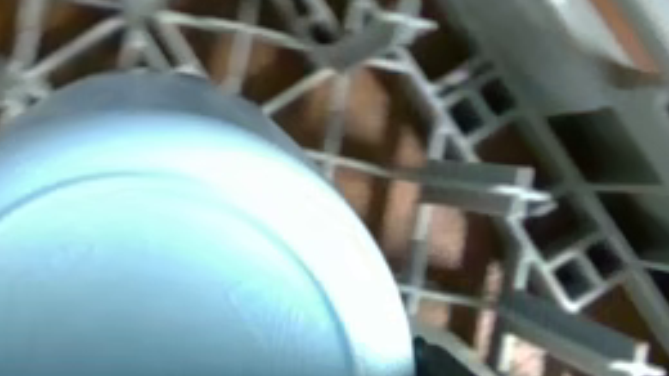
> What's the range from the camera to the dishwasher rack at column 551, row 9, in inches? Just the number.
10.5
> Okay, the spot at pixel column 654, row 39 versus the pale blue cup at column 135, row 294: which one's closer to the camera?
pale blue cup at column 135, row 294
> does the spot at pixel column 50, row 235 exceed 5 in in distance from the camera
No
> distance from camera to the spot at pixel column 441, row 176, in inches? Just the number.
10.8
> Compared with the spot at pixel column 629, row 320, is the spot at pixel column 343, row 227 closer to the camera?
Yes
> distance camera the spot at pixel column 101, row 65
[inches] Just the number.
11.4
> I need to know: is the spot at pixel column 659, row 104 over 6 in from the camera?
Yes
